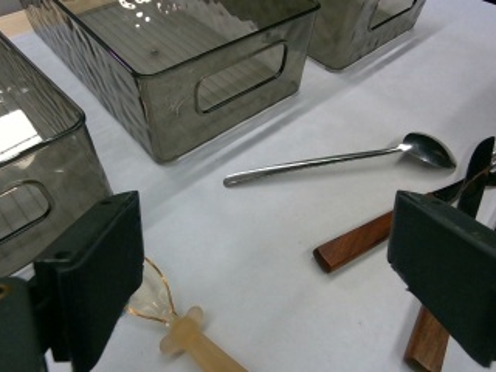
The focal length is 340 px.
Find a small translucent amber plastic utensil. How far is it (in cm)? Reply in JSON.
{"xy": [149, 306], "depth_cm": 18.5}
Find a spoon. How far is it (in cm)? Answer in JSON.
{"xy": [419, 144], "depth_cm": 25.5}
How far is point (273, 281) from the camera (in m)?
0.196
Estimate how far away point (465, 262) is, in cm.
7.1
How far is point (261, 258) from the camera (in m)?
0.205
